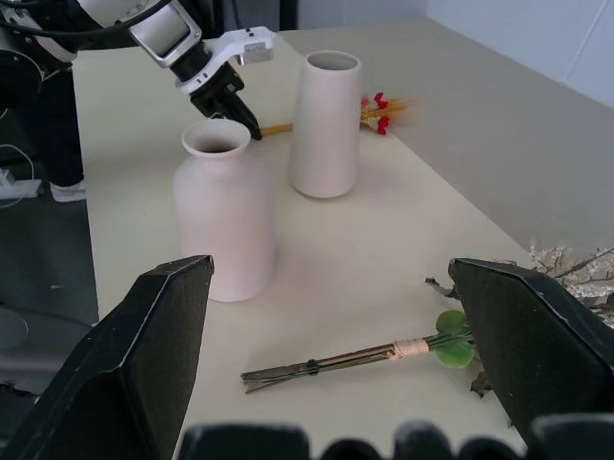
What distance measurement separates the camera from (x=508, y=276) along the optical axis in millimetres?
80

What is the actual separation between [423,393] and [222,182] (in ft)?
0.68

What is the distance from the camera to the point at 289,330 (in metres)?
0.32

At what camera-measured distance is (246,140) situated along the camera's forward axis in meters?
0.26

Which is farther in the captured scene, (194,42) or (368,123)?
(368,123)

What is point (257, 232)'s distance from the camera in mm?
292

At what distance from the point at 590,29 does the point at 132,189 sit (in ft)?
2.47

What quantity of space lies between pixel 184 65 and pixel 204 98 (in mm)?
40

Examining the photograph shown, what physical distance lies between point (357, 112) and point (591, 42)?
1.752 ft

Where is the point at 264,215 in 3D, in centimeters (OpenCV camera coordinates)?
(-3.1, -1.1, 29.1)

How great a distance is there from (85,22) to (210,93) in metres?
0.13

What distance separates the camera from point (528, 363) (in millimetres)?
73

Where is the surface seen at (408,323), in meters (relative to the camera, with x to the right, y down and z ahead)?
(0.085, 0.078, 0.331)

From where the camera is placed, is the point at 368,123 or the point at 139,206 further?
the point at 368,123

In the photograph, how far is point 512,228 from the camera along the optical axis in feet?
1.41

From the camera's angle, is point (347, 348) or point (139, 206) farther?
point (139, 206)

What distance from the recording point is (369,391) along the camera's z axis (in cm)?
28.7

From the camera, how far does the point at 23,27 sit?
0.32 meters

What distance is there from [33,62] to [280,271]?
28.9cm

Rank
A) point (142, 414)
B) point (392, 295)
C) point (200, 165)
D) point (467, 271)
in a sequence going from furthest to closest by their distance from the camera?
point (392, 295)
point (200, 165)
point (467, 271)
point (142, 414)

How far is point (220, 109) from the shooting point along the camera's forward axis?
438 millimetres

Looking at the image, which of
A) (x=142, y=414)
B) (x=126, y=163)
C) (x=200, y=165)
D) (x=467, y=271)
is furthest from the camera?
(x=126, y=163)

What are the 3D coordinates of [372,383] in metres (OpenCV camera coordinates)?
(0.048, 0.113, 0.292)
